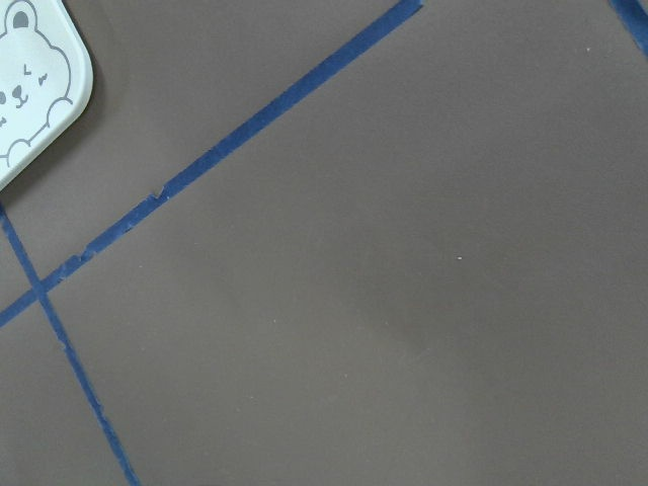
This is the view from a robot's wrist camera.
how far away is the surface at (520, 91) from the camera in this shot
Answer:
about 22.4 cm
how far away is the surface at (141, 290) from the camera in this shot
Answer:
about 31.5 cm
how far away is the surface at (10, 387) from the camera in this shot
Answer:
about 37.0 cm
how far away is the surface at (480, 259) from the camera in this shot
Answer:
about 23.8 cm
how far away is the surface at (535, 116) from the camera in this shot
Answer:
about 22.3 cm
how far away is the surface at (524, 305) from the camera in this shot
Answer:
about 23.3 cm
